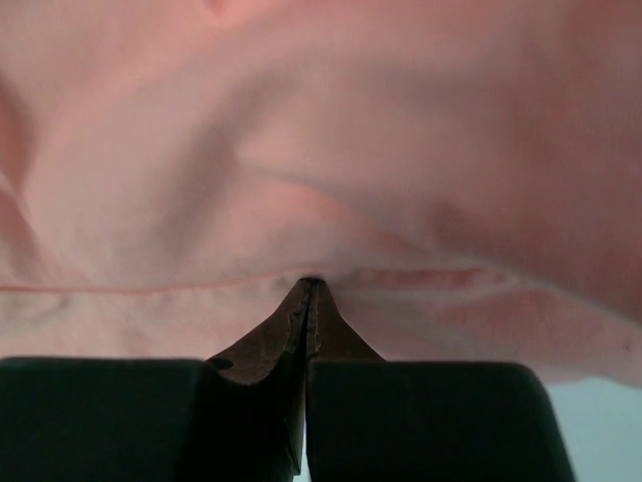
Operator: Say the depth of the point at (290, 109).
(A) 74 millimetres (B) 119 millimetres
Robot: B
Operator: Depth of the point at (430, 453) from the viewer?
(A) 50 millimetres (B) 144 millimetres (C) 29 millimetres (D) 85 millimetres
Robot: C
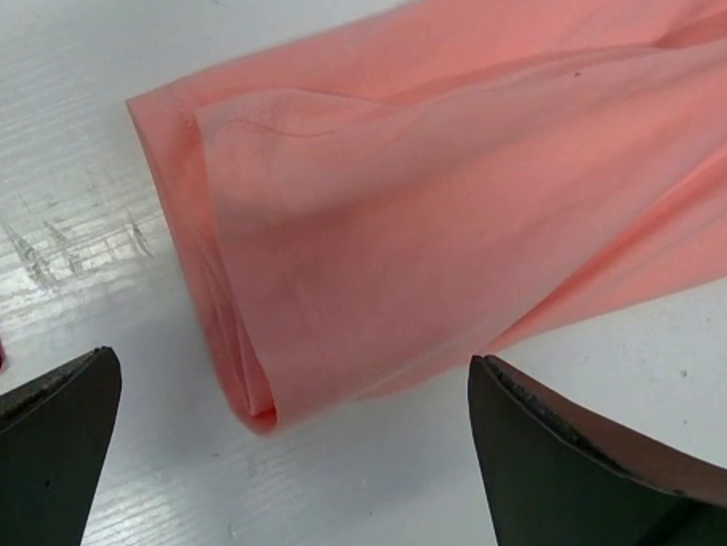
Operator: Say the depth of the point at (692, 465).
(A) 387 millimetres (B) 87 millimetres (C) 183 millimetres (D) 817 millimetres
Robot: B
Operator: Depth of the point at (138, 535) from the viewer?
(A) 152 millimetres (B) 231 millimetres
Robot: B
